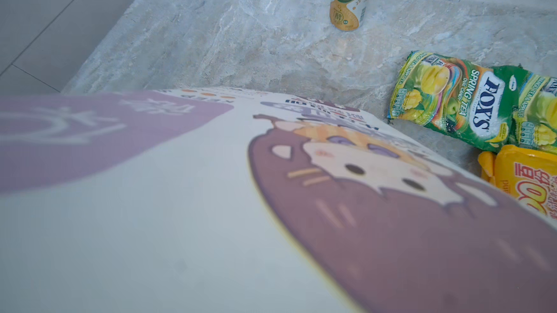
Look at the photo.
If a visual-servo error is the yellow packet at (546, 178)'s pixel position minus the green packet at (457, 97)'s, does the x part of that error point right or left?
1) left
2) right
2)
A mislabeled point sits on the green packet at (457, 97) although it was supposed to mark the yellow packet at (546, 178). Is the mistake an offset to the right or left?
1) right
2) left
2)
